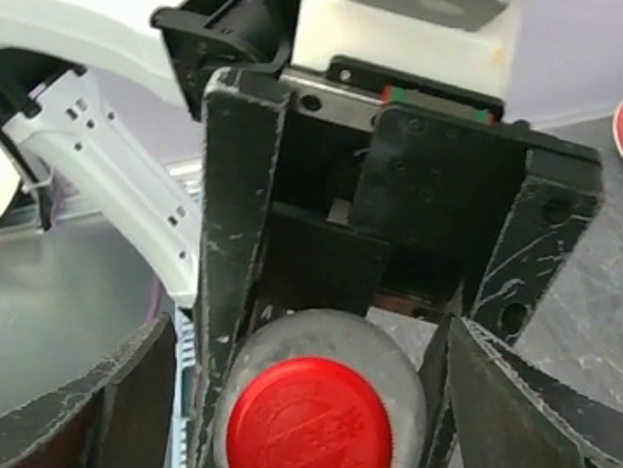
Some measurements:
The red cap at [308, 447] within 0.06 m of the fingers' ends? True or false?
true
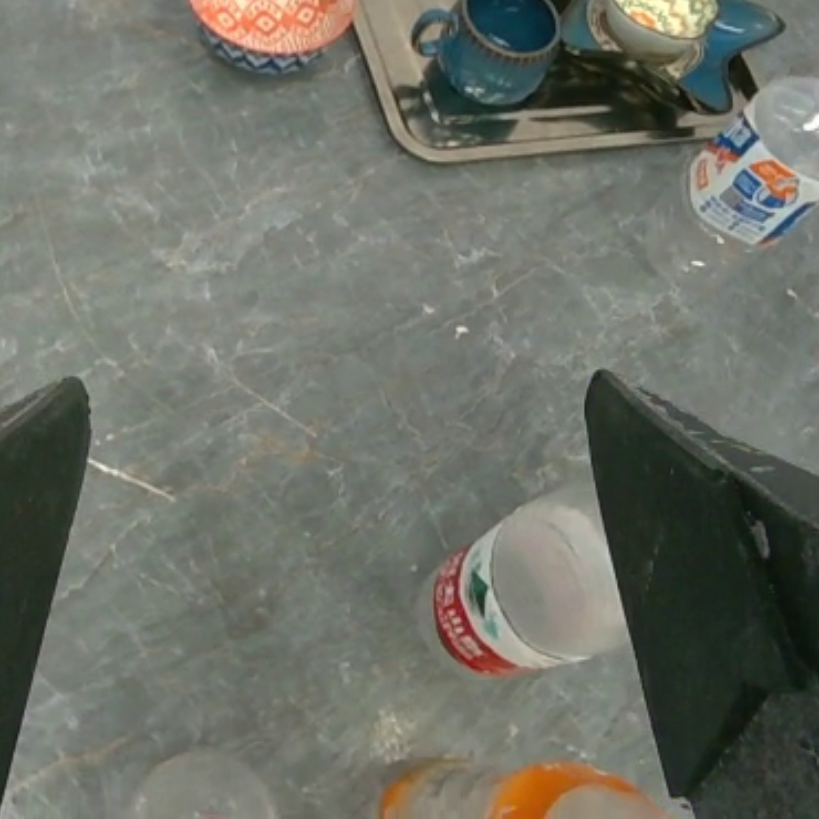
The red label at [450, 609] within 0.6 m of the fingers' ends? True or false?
true
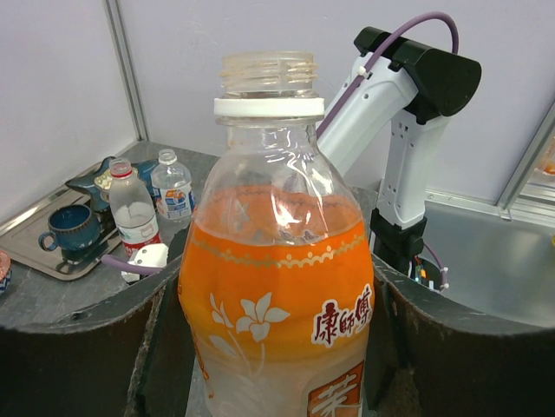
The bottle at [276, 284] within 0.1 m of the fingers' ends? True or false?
true
